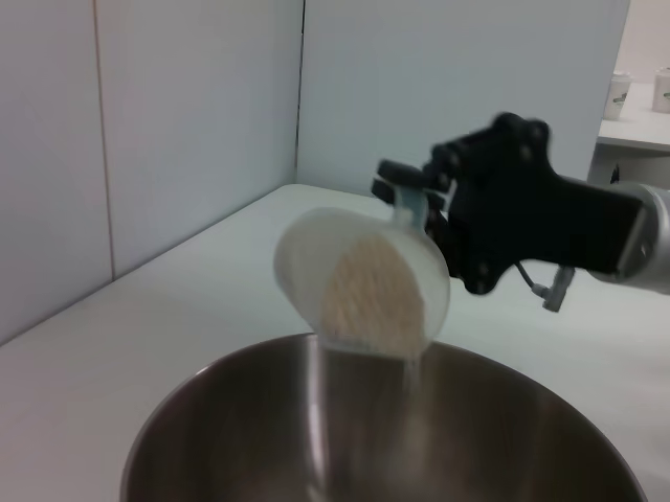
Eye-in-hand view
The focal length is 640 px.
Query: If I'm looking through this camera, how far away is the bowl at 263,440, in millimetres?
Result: 362 millimetres
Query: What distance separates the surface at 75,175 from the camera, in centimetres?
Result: 53.8 centimetres
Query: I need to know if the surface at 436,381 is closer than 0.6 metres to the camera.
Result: yes
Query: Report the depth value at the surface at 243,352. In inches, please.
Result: 14.0 inches
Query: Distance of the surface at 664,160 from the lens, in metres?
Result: 1.702 metres
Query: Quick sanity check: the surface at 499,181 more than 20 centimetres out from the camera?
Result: yes
